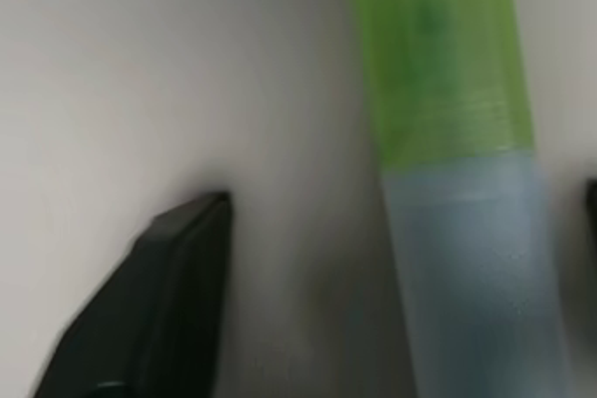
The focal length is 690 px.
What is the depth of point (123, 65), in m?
0.119
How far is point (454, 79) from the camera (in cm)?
10.8
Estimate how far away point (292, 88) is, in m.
0.119
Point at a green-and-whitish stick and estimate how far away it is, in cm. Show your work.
Pixel: (459, 116)
Endpoints: (389, 228), (548, 201)
Span in pixels = sqrt((548 - 389)^2 + (228 - 201)^2) = 161 px
Physical span ≈ 2.6 cm
Depth = focal length * physical span / span in pixels = 690 * 2.6 / 161 = 11.1 cm
